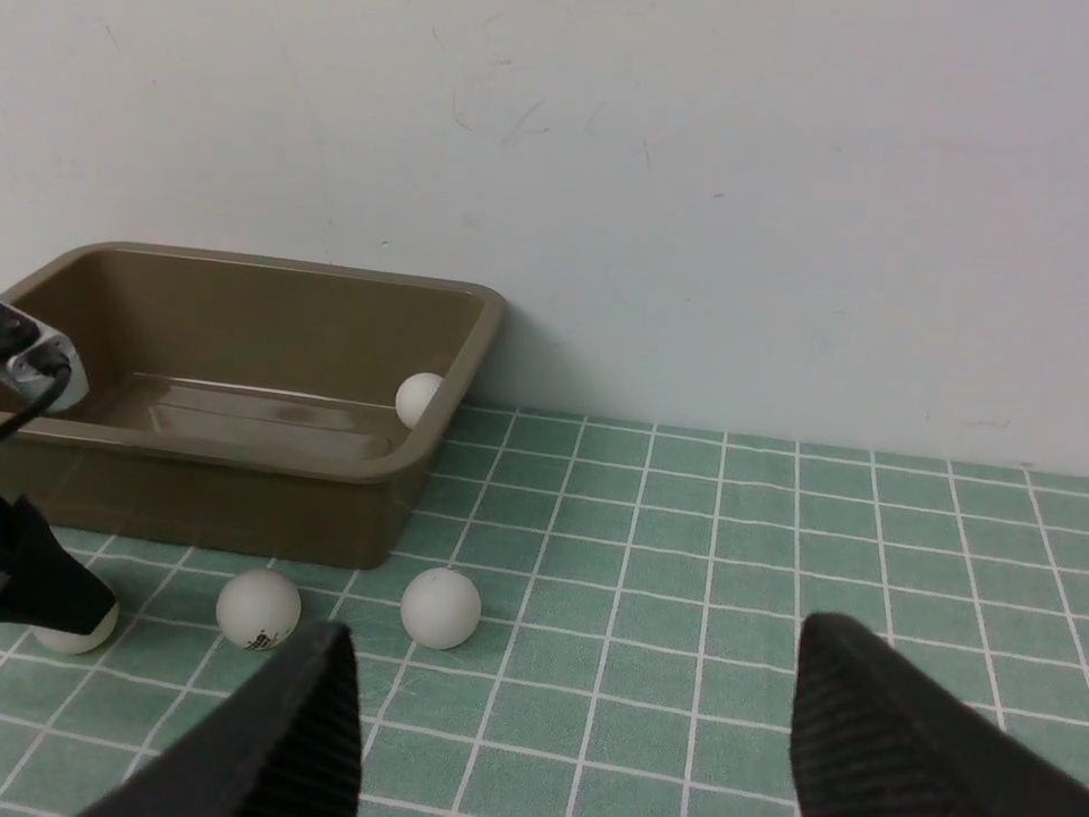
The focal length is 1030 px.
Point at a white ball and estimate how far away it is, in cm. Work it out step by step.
Location: (438, 599)
Edge pixels: (440, 569), (440, 649)
Apparent span = 649 - 569 = 80 px
True span: about 4.0 cm
Distance from the camera = focal length * true span / apparent span = 1030 * 4.0 / 80 = 51.5 cm
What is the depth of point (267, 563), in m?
0.575
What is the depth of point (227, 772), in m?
0.083
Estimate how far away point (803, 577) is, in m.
0.580
